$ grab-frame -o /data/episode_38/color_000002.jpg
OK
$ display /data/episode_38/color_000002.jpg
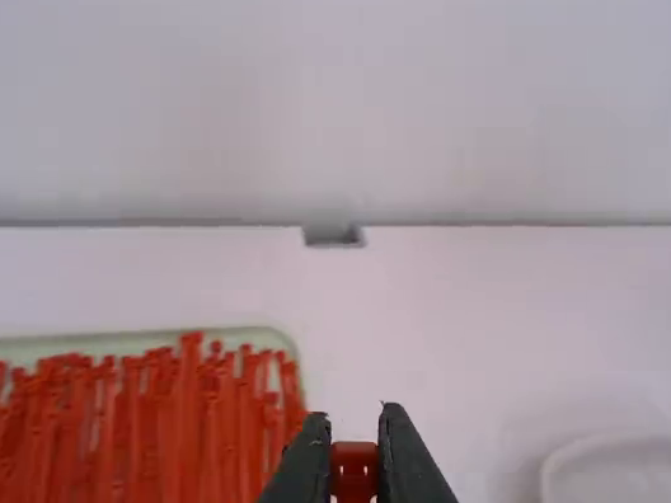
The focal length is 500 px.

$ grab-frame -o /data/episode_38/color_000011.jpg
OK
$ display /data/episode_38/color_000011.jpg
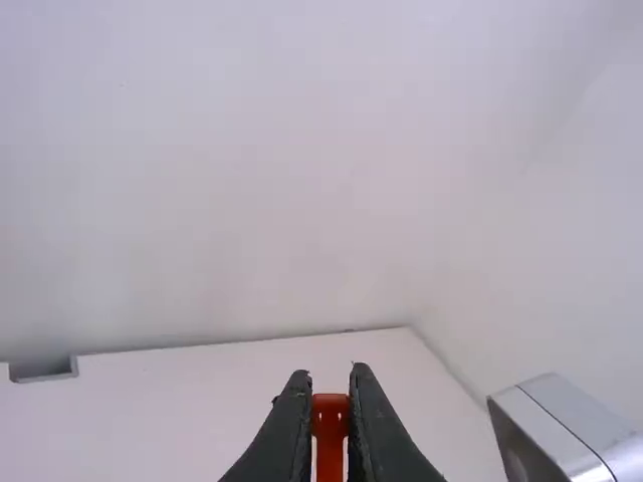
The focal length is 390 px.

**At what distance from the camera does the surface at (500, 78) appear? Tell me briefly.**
The depth is 62.2cm.

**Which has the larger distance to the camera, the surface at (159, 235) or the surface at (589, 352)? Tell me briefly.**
Looks like the surface at (589, 352).

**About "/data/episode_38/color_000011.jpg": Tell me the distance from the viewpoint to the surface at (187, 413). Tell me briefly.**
Depth: 50.4cm.

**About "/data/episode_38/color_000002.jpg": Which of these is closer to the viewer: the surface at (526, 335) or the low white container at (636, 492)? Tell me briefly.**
The nearer one is the low white container at (636, 492).

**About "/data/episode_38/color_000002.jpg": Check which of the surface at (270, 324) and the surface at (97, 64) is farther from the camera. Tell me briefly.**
The surface at (270, 324) lies farther out.

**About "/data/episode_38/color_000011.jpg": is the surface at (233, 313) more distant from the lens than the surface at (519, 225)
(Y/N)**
N

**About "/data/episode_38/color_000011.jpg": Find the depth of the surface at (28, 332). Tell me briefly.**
That's 45.1cm.

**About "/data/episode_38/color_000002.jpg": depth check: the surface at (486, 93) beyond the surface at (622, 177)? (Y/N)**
N

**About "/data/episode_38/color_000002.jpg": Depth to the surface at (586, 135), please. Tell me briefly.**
Close to 53.7cm.

